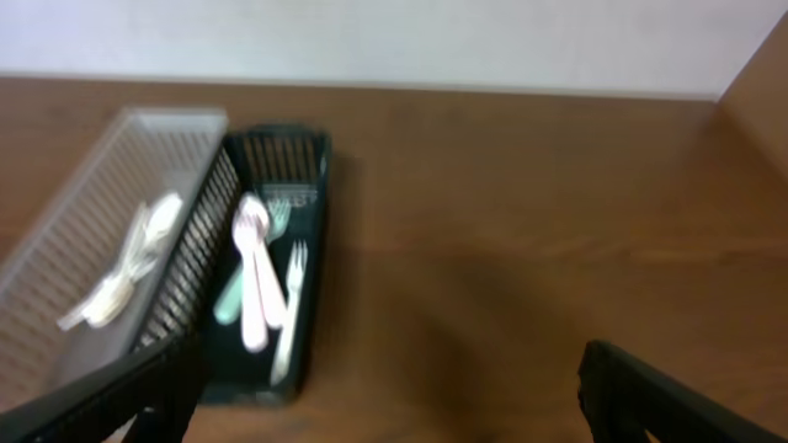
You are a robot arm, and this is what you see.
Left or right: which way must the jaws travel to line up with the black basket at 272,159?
Left.
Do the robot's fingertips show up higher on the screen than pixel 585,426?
Yes.
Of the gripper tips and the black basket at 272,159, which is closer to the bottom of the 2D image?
The gripper tips.
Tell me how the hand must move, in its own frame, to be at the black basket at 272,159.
Left: 143 mm, down: 60 mm, forward: 388 mm.
